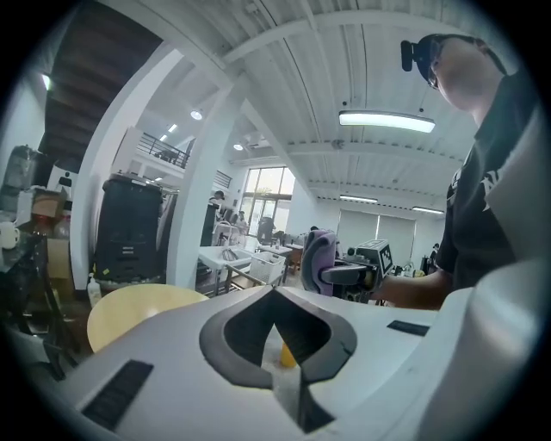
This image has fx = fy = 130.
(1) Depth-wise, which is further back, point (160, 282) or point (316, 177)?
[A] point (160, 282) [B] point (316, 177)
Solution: B
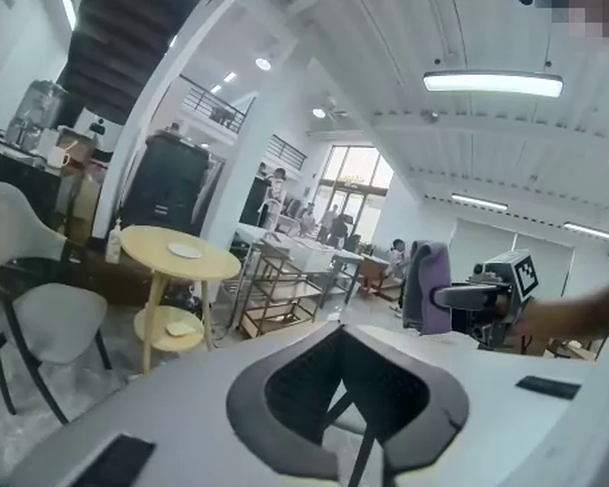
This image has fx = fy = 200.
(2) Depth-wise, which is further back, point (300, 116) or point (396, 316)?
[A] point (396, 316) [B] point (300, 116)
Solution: B
